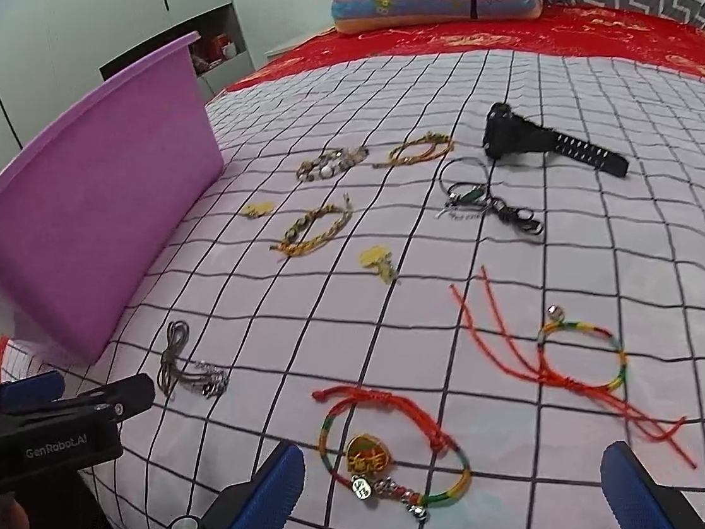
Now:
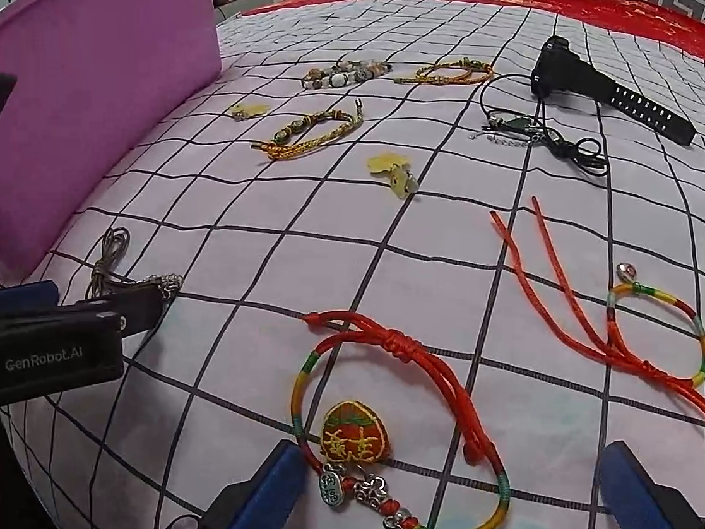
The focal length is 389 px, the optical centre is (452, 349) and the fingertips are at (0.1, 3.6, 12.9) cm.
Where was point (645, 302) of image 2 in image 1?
[570, 333]
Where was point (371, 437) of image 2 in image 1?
[379, 454]
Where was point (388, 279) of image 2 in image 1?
[382, 348]
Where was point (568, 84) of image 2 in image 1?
[513, 147]
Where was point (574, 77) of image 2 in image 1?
[517, 141]
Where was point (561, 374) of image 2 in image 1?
[504, 394]
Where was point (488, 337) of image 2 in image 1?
[451, 376]
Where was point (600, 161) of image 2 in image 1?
[536, 222]
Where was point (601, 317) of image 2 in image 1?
[534, 350]
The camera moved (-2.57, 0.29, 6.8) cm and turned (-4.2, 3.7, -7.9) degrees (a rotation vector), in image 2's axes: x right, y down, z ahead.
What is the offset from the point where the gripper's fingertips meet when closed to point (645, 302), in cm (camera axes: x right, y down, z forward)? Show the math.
Same point in image 1: (570, 333)
Lens distortion: too large to triangulate
Estimated depth: about 14.6 cm
Right of the camera: about 8.0 cm
Down from the camera: about -2.0 cm
Offset = (right, down, depth) - fingertips = (8.0, -2.0, 14.6) - (0.1, 3.6, 12.9) = (7.9, -5.6, 1.7) cm
Between the fingers? no
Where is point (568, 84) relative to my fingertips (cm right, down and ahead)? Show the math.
Same point in image 1: (513, 147)
Lens distortion: too large to triangulate
Estimated depth: about 22.7 cm
Right of the camera: about 8.5 cm
Down from the camera: about -19.5 cm
Offset = (right, down, depth) - fingertips = (8.5, -19.5, 22.7) - (0.1, 3.6, 12.9) = (8.4, -23.1, 9.8) cm
Between the fingers? no
